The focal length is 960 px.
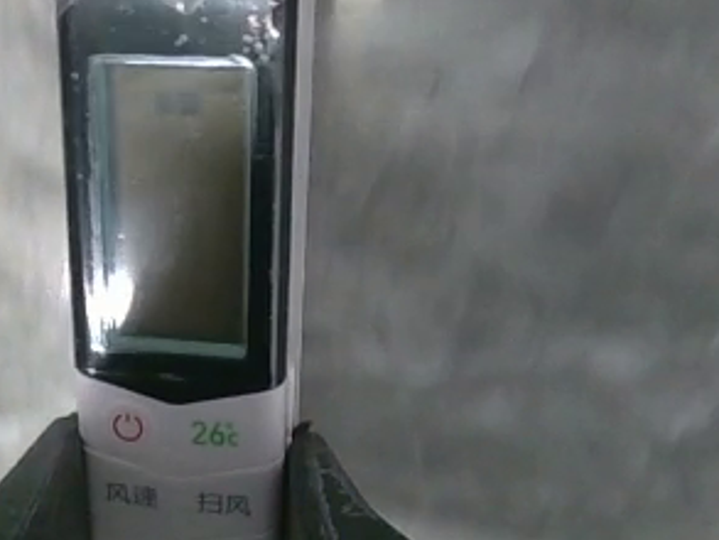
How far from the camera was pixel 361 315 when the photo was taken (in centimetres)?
14.8

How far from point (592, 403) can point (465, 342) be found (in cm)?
2.1

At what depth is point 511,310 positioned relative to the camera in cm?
14.5

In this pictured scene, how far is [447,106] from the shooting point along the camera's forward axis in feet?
0.449

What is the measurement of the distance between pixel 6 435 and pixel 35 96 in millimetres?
59

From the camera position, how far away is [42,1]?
0.447 ft

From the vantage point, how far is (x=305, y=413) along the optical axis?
15.3 cm

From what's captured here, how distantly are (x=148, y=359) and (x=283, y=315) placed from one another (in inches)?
0.70

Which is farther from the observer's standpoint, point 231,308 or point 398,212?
point 398,212

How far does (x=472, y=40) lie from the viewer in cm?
13.4

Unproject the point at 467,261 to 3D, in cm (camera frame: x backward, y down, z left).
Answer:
(-14.4, -0.1, -1.5)

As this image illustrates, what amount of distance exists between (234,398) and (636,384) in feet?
0.208

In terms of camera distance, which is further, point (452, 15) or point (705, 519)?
point (705, 519)

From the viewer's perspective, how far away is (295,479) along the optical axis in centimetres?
12.0

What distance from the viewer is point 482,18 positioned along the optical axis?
5.24 inches

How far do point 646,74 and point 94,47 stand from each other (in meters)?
0.072

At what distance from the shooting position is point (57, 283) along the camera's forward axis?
150 millimetres

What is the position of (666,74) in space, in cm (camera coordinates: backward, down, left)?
(-13.4, -2.5, -4.0)

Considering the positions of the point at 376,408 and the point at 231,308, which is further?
the point at 376,408

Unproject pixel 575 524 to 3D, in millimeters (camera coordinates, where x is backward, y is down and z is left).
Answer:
(-156, 41, -34)

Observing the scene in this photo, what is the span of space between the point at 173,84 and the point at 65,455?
1.90 inches
